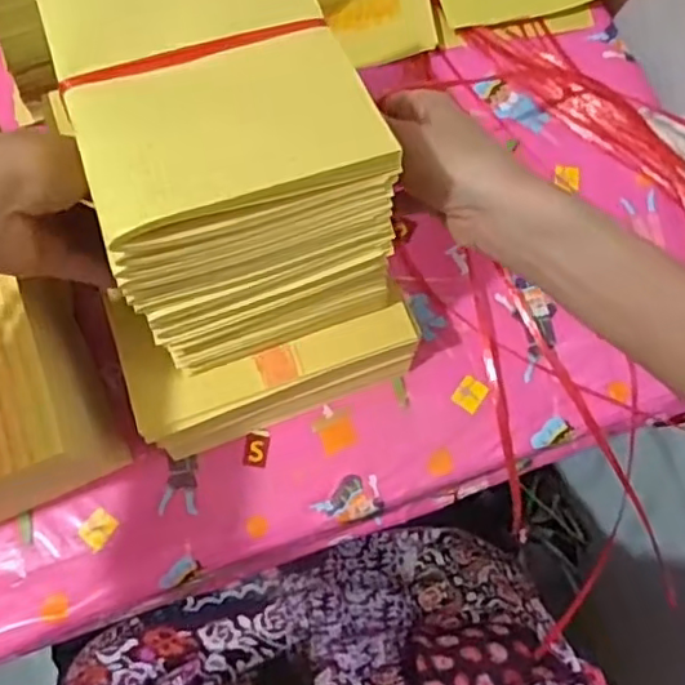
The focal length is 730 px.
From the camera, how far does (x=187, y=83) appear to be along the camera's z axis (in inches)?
11.33

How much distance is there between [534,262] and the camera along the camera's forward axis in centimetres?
34.7

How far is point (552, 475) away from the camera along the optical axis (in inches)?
41.75

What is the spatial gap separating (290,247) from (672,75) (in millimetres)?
390

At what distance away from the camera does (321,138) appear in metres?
0.279

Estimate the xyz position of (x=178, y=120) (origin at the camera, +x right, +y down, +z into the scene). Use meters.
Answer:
(-0.065, -0.088, 0.281)

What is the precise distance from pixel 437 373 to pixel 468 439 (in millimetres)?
46

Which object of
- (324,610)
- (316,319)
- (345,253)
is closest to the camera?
(345,253)

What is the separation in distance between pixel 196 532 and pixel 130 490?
5.1 cm

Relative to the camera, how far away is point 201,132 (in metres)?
0.280

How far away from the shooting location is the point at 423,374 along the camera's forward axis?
49.2cm

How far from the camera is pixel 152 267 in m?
0.288

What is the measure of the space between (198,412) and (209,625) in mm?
283

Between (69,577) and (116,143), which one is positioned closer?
(116,143)

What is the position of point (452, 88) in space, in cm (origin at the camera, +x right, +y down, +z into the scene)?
(8.2, -19.2, 53.7)

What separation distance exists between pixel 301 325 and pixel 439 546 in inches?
11.72

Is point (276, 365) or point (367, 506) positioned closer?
point (276, 365)

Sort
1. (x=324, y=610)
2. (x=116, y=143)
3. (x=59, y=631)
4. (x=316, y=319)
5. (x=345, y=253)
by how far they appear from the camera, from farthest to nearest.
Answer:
(x=324, y=610) → (x=59, y=631) → (x=316, y=319) → (x=345, y=253) → (x=116, y=143)

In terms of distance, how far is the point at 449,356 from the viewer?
19.40 inches

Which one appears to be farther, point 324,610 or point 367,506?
point 324,610

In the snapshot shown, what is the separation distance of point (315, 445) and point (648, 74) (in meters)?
0.388

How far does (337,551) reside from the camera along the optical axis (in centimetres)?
62.9

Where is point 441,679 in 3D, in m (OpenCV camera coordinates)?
(0.060, 0.203, 0.479)
